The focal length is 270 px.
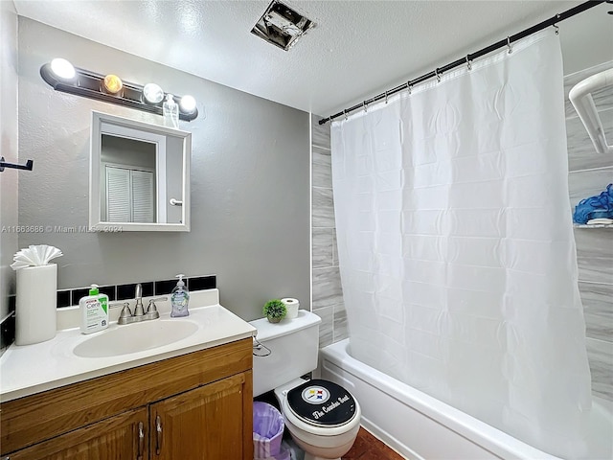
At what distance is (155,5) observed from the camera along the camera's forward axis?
1059 millimetres

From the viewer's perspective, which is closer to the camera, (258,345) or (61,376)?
(61,376)

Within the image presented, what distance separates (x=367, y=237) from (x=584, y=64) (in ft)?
4.67

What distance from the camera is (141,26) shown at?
117 cm

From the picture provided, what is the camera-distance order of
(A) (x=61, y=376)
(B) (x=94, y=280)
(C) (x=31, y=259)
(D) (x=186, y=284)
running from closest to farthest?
(A) (x=61, y=376)
(C) (x=31, y=259)
(B) (x=94, y=280)
(D) (x=186, y=284)

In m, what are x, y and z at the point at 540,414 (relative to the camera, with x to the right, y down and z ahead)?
(0.99, 0.78, 1.16)

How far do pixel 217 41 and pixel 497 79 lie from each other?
4.17ft

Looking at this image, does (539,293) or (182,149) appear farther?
(182,149)

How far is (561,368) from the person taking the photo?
1104 millimetres

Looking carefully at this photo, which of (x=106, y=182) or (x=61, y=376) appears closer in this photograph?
(x=61, y=376)

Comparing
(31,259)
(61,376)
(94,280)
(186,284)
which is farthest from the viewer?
(186,284)

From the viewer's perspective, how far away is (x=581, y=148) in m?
1.46

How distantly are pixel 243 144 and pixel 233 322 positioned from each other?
3.44 ft

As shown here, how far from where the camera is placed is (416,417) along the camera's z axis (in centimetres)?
146

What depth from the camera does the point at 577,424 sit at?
1.09 m

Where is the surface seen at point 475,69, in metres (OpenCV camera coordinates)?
(0.79, -0.75, 1.28)

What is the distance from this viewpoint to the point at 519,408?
1.22 metres

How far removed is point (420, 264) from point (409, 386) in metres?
0.71

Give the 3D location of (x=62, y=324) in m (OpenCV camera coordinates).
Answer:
(-1.02, 0.39, 1.14)

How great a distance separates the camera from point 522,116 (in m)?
1.15

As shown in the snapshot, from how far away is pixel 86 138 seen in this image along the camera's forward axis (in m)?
1.23

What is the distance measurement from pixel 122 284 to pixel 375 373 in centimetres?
150

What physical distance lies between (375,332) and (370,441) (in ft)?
2.05
